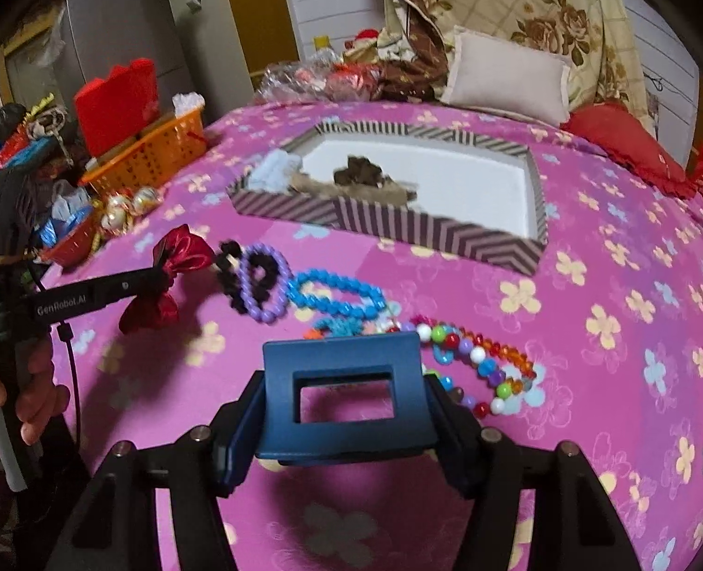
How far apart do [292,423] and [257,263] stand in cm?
17.4

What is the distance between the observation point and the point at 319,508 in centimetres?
11.7

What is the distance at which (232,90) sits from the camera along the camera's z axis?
126.8cm

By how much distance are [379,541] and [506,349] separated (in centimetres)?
13.6

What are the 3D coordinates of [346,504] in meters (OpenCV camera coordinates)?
(-0.002, 0.114, 0.117)

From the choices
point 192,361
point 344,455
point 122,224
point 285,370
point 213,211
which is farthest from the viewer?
point 122,224

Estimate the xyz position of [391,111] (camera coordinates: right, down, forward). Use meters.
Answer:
(0.094, -0.403, 0.565)

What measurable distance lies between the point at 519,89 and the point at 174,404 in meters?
1.004

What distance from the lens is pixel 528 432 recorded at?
12.7 cm

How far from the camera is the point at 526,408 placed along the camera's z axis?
0.450 ft

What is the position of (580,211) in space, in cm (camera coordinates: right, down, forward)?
(28.1, -9.6, 25.9)

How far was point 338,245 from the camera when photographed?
10.04 inches

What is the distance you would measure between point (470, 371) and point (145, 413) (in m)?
0.238

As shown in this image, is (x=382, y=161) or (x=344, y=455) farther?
(x=382, y=161)

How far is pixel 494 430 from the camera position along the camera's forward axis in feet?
0.233

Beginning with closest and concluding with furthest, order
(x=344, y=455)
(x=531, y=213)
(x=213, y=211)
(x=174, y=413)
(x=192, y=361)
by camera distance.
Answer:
(x=344, y=455), (x=174, y=413), (x=192, y=361), (x=531, y=213), (x=213, y=211)

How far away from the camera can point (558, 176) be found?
0.318 metres

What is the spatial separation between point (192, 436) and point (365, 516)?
103mm

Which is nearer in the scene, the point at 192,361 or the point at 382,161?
the point at 192,361

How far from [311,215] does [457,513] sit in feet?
0.873

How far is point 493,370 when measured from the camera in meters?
0.144

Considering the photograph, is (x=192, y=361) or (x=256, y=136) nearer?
(x=192, y=361)

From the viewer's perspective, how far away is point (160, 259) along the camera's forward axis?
0.617ft
